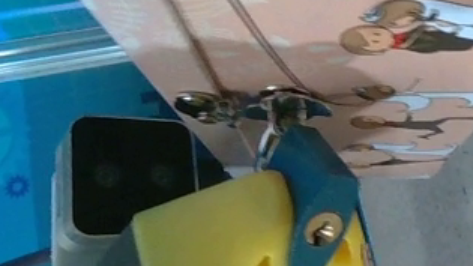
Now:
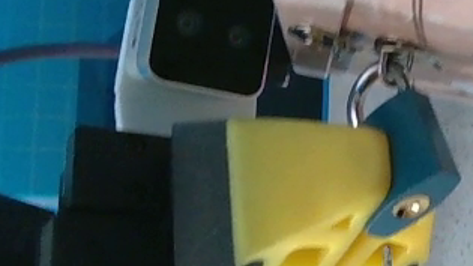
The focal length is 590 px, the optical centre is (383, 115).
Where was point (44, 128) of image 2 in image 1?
out of view
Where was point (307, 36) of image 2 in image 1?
moved
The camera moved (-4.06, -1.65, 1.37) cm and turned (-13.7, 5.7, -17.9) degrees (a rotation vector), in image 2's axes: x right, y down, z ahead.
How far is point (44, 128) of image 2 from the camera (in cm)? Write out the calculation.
Same point in image 1: out of view, so can't triangulate
Depth by eye ≈ 69.6 cm
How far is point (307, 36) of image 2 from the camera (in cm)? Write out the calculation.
Same point in image 1: it moved, so can't triangulate
Depth by eye ≈ 13.8 cm
